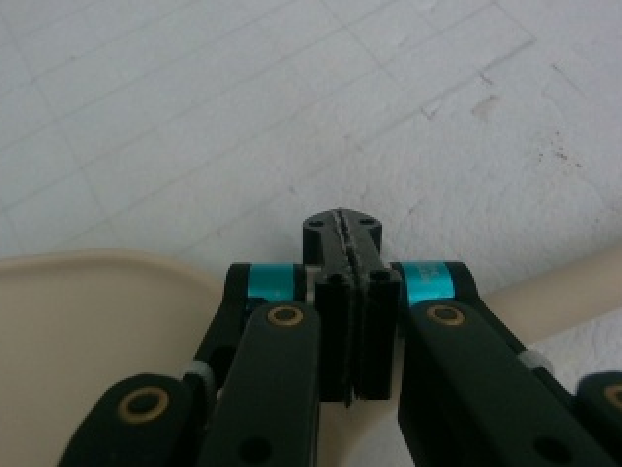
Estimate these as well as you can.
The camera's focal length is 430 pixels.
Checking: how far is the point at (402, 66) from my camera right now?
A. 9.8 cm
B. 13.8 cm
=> B. 13.8 cm
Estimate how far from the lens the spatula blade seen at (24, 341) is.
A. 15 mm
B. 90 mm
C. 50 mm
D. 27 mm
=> B. 90 mm
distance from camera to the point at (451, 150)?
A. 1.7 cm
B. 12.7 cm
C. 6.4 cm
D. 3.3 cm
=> B. 12.7 cm
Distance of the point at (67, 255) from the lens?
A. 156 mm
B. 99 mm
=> B. 99 mm
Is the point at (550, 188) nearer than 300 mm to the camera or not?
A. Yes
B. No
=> A. Yes
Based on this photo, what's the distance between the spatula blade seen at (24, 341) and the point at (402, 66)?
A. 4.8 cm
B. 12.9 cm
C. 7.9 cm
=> B. 12.9 cm
